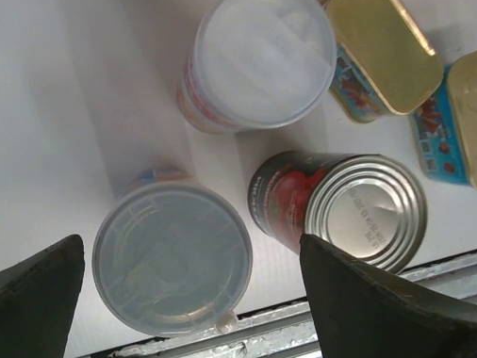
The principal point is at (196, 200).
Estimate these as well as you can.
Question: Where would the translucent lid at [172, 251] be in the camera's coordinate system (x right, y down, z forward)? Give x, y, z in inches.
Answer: (-0.4, 0.8, 5.9)

